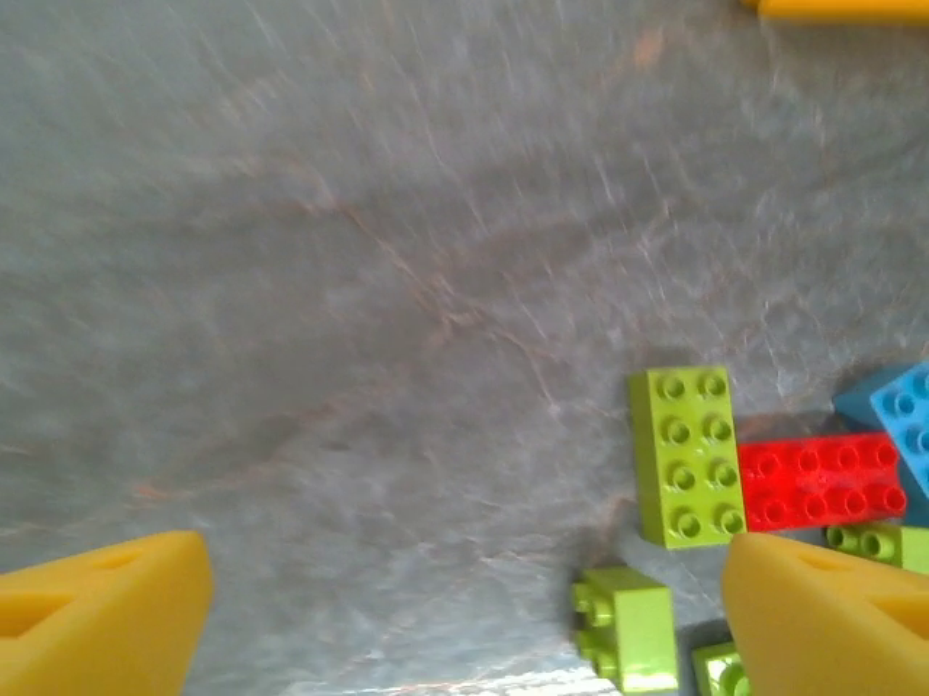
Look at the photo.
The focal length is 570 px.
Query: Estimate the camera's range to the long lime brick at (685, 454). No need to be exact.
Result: 20cm or so.
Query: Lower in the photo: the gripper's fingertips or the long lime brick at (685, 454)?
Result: The gripper's fingertips are lower in the photo.
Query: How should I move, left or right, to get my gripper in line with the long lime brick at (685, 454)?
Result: Right, judging by the image.
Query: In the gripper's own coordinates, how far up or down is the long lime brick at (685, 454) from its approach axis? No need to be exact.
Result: You'd move 5cm down.
